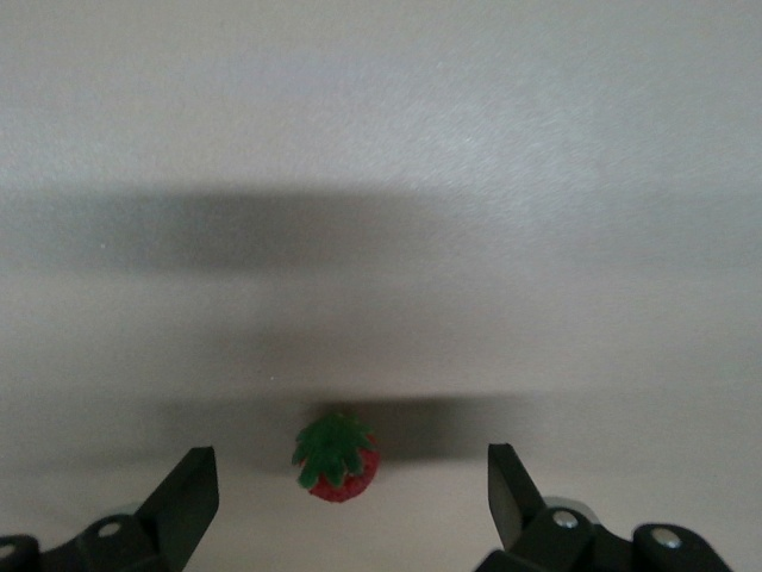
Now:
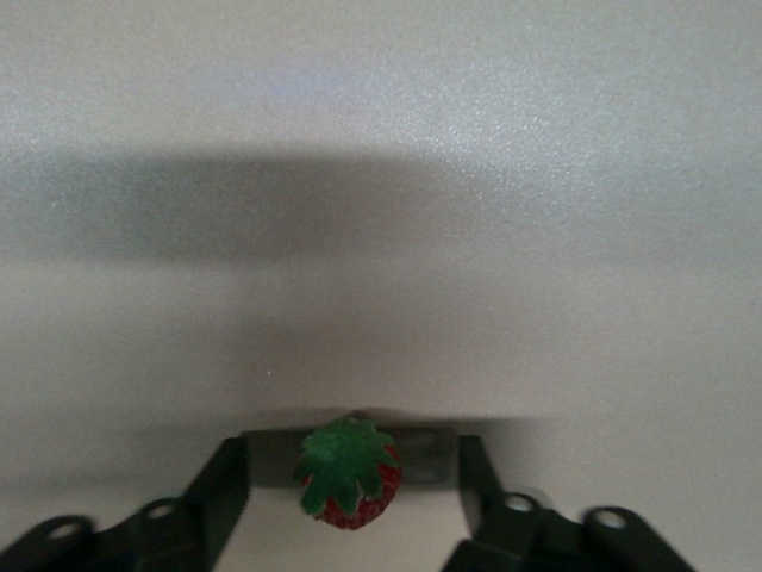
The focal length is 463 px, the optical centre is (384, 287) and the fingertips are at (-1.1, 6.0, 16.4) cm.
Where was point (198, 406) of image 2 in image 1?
[216, 394]
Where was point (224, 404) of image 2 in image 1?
[239, 391]
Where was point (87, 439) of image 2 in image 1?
[118, 423]
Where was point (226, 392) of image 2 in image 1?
[240, 382]
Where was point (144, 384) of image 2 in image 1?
[168, 377]
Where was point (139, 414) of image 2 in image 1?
[164, 401]
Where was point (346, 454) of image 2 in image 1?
[334, 440]
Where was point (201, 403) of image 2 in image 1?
[218, 391]
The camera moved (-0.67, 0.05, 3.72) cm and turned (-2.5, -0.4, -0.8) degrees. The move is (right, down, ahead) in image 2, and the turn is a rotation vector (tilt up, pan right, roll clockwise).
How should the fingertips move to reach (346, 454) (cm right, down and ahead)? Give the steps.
Match in image 1: (334, 440)
Lens distortion: small
Without the rotation = (334, 440) rotated by (2.5, 0.4, 0.8) degrees = (336, 417)
Shift in y = 417 - 454 = -37 px
Pixels from centre = 417 - 287 = 130 px
Depth = (focal length * move down - pixels from centre * move ahead) / shift = (463 * 0.05 - 130 * 3.72) / (-37) = (23.15 - 483.6) / (-37) = -460.45 / (-37) = 12.4 cm
Right of the camera = (x - centre x) * depth / focal length = (346 - 384) * 12.4 / 463 = -1.0 cm
Down from the camera = (y - centre y) * depth / focal length = (454 - 287) * 12.4 / 463 = 4.5 cm
From the fingertips = (right, down, depth) - fingertips = (-1.0, 4.5, 12.4) - (-1.1, 6.0, 16.4) = (0.1, -1.5, -4.0) cm
Would closing now pinch that exact spot? no
